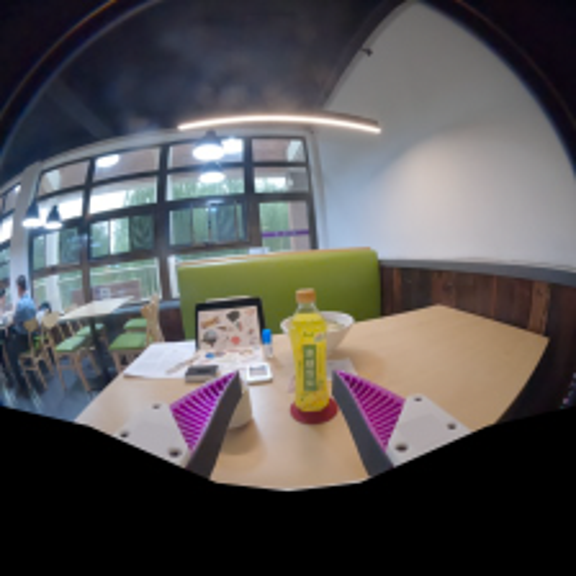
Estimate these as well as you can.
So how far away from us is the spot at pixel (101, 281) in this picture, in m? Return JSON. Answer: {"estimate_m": 2.443}
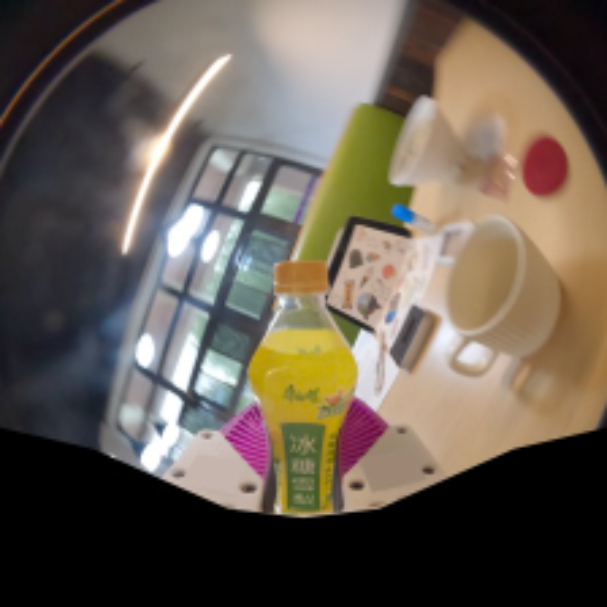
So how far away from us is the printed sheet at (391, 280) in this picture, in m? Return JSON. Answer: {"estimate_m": 0.500}
